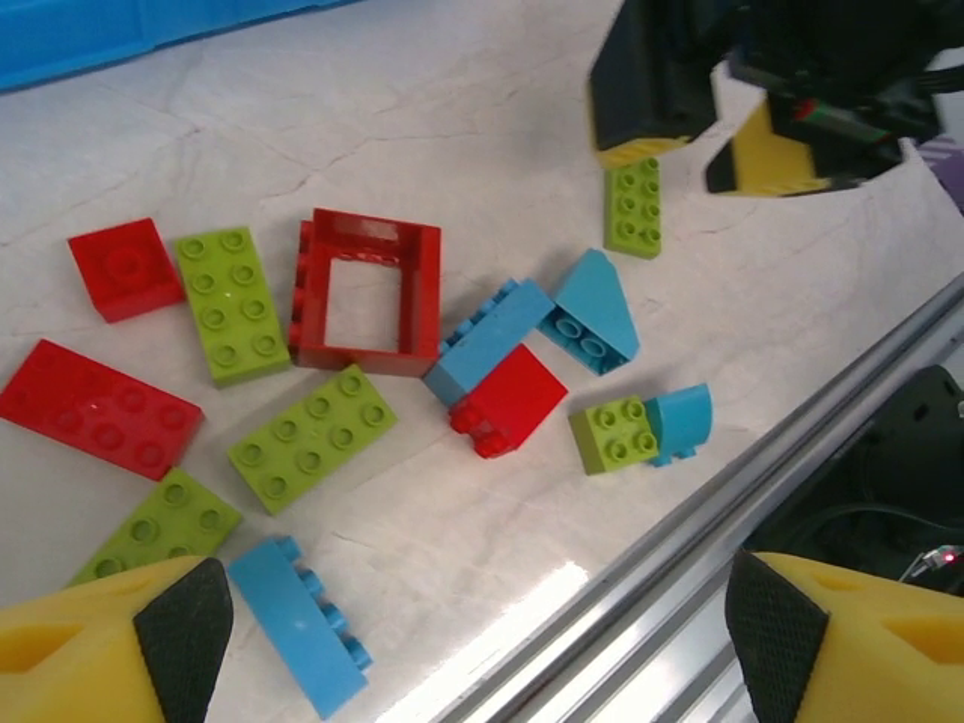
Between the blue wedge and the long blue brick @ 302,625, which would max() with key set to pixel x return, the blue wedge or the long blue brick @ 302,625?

the blue wedge

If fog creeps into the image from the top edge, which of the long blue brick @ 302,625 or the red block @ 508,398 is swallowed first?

the red block

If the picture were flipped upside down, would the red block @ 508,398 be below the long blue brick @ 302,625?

yes

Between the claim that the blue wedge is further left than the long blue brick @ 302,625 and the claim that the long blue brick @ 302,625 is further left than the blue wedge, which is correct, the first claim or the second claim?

the second claim

